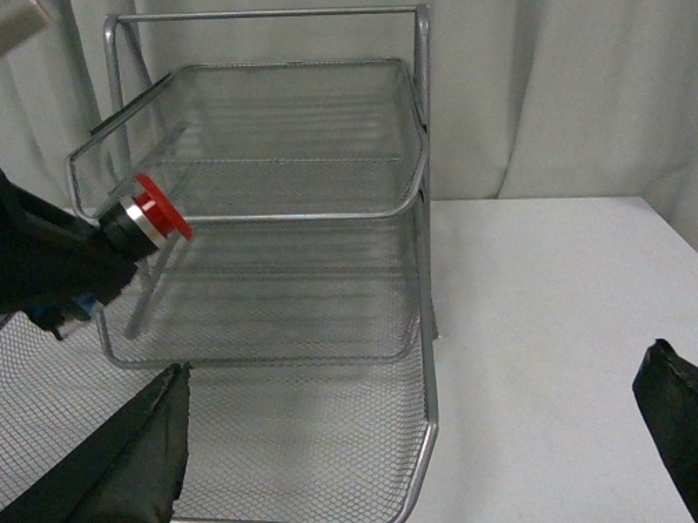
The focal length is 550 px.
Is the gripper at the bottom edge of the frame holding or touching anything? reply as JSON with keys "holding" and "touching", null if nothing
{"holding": null, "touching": null}
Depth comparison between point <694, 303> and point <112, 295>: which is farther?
point <694, 303>
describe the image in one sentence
A tiered silver wire-mesh rack stands on a white surface in front of a pale curtain, with dark gripper fingers at the lower edges and a black robotic arm or gripper with a red-tipped part reaching in from the left.
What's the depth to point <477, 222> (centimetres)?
65.1 centimetres
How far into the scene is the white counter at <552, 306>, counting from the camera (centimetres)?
52.0 centimetres
